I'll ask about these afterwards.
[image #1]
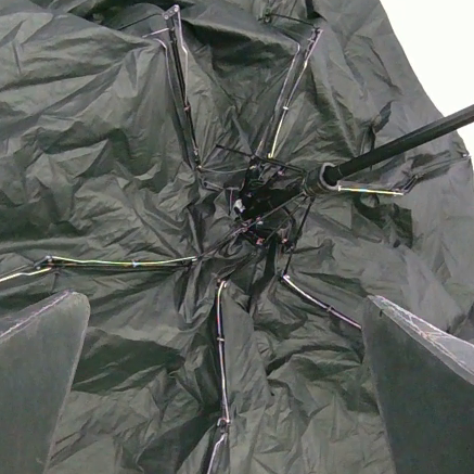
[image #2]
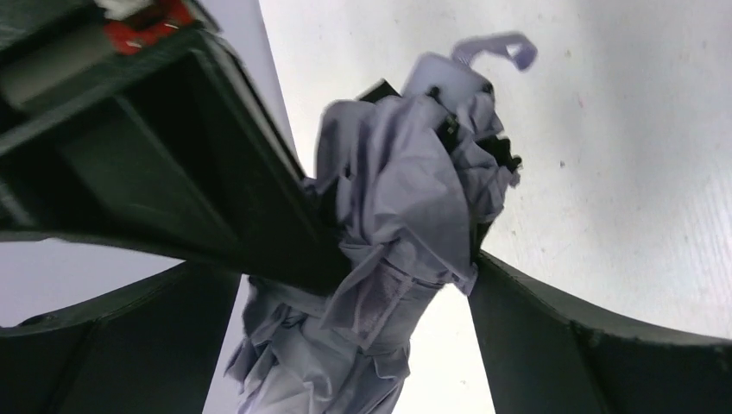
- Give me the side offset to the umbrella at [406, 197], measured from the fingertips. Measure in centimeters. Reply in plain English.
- Maybe 1.7 centimetres right.
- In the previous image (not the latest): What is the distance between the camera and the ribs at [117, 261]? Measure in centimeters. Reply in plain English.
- The depth is 36.8 centimetres.
